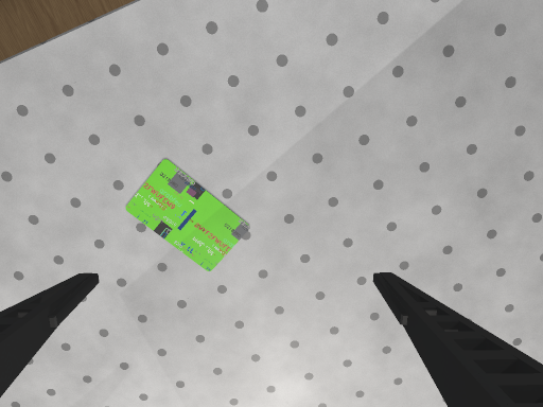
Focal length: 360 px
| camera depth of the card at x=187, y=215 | 0.286m. |
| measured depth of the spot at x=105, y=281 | 0.301m. |
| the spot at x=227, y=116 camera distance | 0.266m. |
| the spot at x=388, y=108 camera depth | 0.267m. |
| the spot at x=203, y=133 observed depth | 0.269m. |
